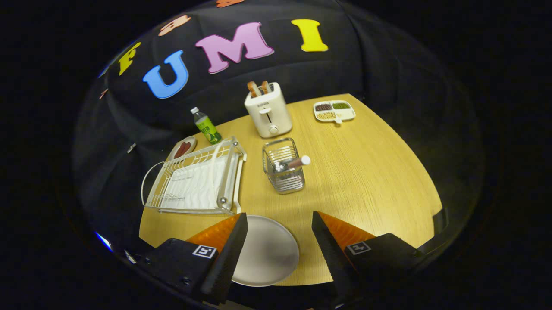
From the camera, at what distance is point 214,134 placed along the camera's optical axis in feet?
1.728

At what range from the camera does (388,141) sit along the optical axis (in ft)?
1.065

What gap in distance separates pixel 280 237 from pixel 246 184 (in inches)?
7.49

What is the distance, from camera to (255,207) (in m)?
0.310

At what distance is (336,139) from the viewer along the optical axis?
38.9 centimetres

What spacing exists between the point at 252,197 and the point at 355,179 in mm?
248

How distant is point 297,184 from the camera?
289 millimetres

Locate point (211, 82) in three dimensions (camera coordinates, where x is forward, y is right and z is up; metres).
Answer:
(0.551, -0.343, 0.458)

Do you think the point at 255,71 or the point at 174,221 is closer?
the point at 174,221

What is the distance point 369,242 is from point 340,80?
87.6 centimetres

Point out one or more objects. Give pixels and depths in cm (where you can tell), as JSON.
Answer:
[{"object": "white dish rack", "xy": [196, 181], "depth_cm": 42.3}, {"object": "wooden table", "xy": [371, 172], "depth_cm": 28.1}, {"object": "round pale plate", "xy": [267, 252], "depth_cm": 21.9}, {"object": "wire basket", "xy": [284, 175]}, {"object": "divided snack tray", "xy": [334, 110], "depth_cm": 47.2}, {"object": "cream toaster", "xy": [268, 110], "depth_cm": 38.2}]

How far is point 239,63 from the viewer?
506 mm

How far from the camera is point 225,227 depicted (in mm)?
104

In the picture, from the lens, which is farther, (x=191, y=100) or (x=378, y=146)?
(x=191, y=100)

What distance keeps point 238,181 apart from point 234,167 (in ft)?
0.160

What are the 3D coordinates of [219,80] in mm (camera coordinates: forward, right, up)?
(556, -301, 461)

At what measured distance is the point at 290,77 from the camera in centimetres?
60.1

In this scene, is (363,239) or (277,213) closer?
(363,239)
